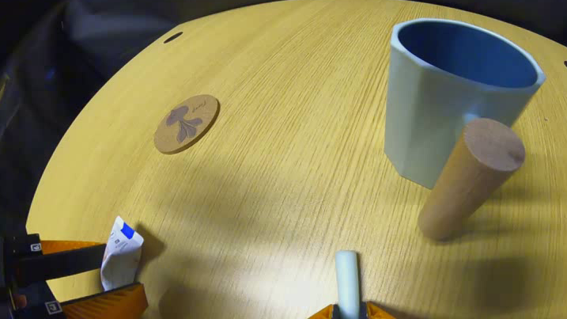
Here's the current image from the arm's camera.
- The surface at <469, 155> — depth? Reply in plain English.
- Measured from the camera, the surface at <469, 155> is 2.3 in away.
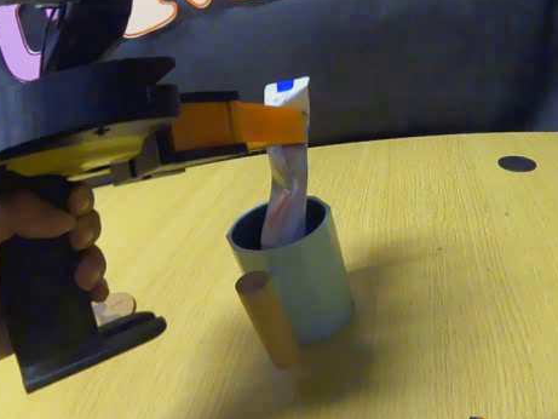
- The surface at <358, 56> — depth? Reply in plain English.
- Measured from the camera, the surface at <358, 56> is 22.0 in away.
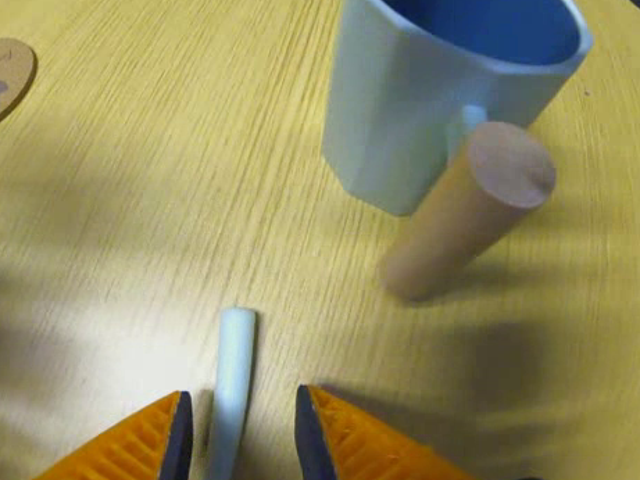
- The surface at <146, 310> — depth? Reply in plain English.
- Measured from the camera, the surface at <146, 310> is 6.2 in away.
